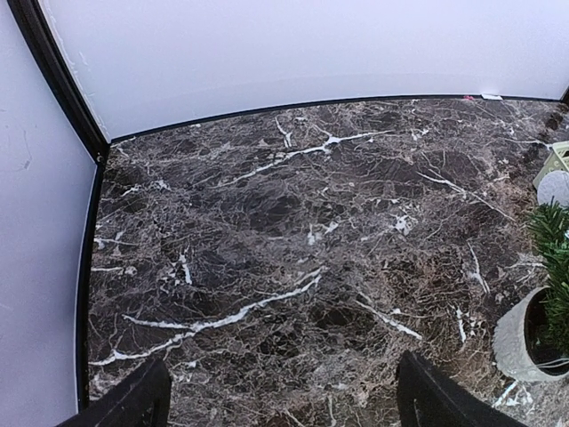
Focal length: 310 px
- L/R offset from the jaws to the pot located at (x=518, y=355): 23 cm right
- gripper advance needed to reach the pot located at (x=518, y=355): 7 cm
- jaw tip to the marble located at (x=283, y=249) distance: 25 cm
